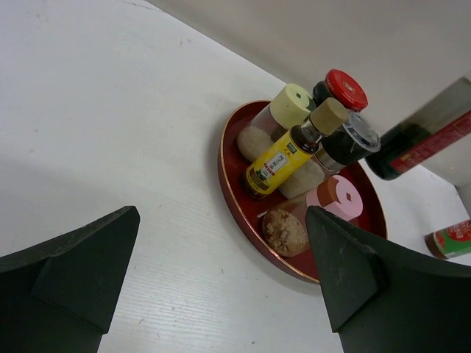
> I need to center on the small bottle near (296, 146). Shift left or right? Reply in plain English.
The answer is right.
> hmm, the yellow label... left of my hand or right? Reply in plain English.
I'd say right.
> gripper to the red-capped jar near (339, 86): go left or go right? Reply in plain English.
Right, that's it.
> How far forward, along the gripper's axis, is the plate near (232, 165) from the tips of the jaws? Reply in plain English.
The plate is 0.176 meters ahead.
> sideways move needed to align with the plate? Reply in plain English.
Roughly 0.008 meters to the right.
